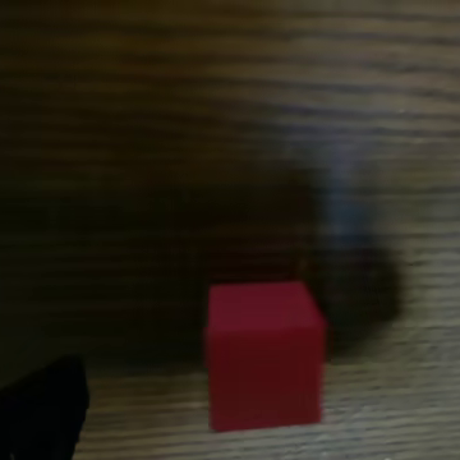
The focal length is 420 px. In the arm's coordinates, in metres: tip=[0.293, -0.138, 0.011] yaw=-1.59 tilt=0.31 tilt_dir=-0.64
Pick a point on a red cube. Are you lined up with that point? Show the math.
Red cube: at (263, 354)
Where the gripper would land: (282, 384)
Offset right in the picture ≈ -0.005 m
Offset up in the picture ≈ 0.011 m
Picture right, in the arm's axes = (cos(yaw), sin(yaw)) = (cos(-1.59), sin(-1.59)) = (-0.019, -1.000)
Picture up, in the arm's axes = (-sin(yaw), cos(yaw)) = (1.000, -0.019)
Move = offset right × picture right + offset up × picture up = -0.005 × (-0.019, -1.000) + 0.011 × (1.000, -0.019) = (0.011, 0.005) m
New position = tip + move = (0.293, -0.138) + (0.011, 0.005) = (0.304, -0.133) m
Distance to move = √(0.011² + 0.005²) = 0.012 m
Lined up (within 0.02 m)? 0.012 < 0.02, so yes
